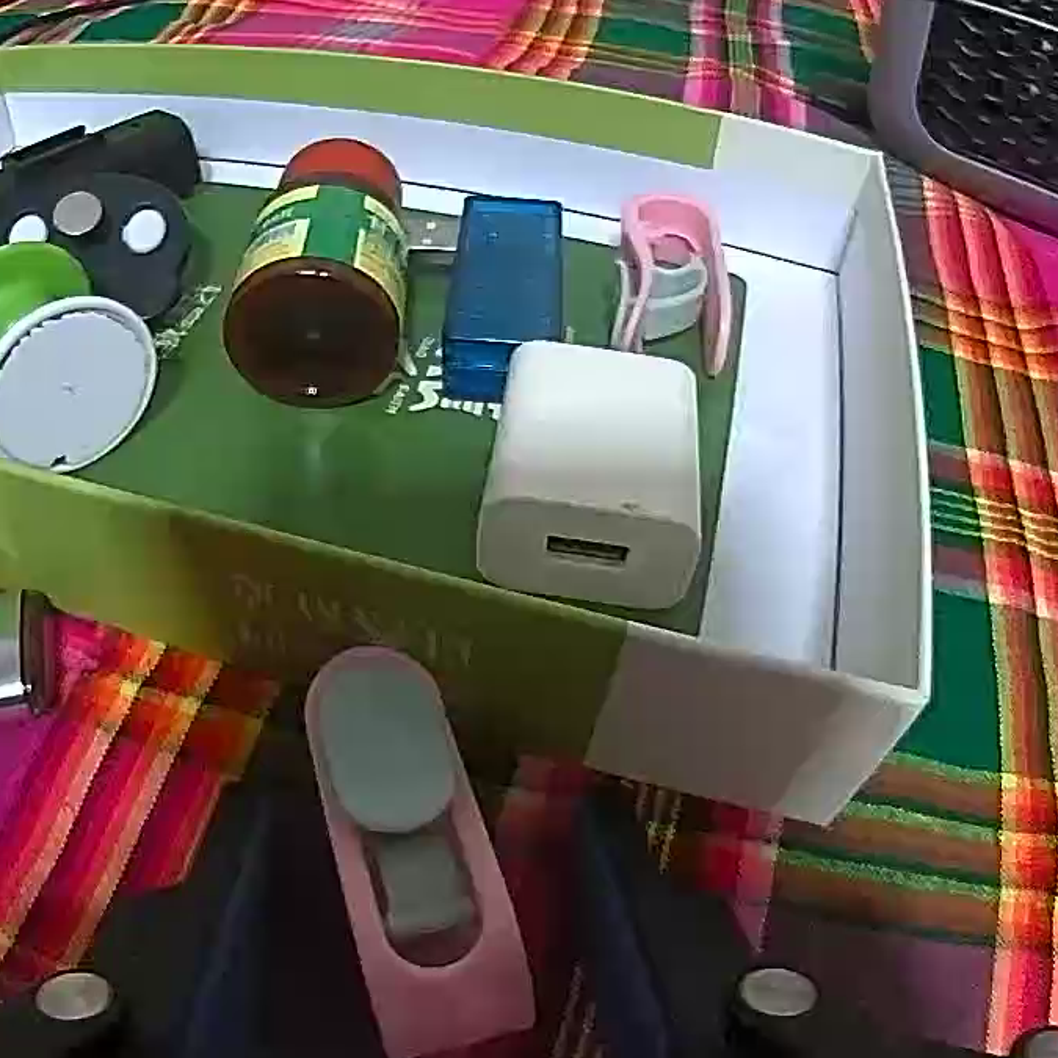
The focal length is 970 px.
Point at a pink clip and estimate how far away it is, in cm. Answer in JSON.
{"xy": [467, 992], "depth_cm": 9.7}
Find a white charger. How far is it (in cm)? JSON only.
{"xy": [590, 503], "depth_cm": 13.4}
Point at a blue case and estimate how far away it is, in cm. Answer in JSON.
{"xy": [511, 284], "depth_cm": 17.6}
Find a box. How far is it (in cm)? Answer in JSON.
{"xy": [206, 574], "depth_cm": 12.3}
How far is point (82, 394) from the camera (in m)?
0.156
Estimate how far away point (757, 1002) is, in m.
0.075
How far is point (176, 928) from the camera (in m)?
0.087
